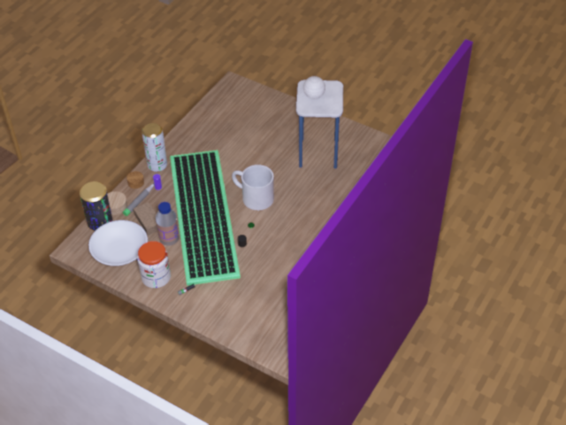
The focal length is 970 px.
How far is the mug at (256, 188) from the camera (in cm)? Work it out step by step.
Real size ≈ 11.6 cm
Opposite edges: (249, 166), (263, 209)
Size in pixels = √((263 - 249)² + (209 - 166)²) = 45 px
Depth = focal length × real size / size in pixels = 970 × 11.6 / 45 = 250.0 cm
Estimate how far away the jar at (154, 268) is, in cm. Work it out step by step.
Real size ≈ 11.5 cm
Opposite edges: (150, 241), (157, 287)
Size in pixels = √((157 - 150)² + (287 - 241)²) = 47 px
Depth = focal length × real size / size in pixels = 970 × 11.5 / 47 = 237.3 cm
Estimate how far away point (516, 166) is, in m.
3.521
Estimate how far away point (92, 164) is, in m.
3.545
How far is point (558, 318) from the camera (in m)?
3.078
